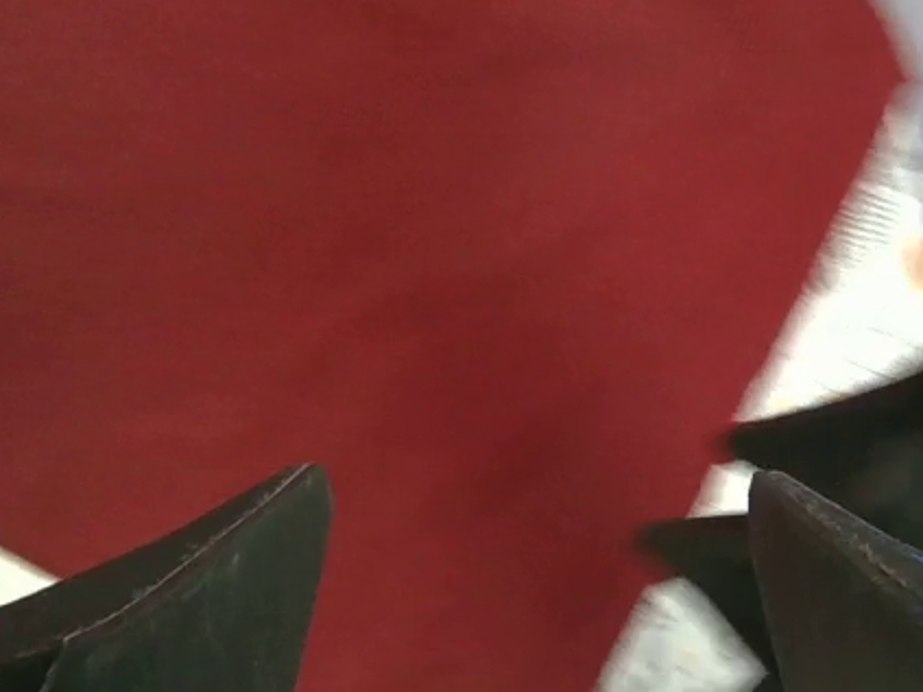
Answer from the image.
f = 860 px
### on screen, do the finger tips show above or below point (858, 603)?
above

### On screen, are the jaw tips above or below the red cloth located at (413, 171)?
below

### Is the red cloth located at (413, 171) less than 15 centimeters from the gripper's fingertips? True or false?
false

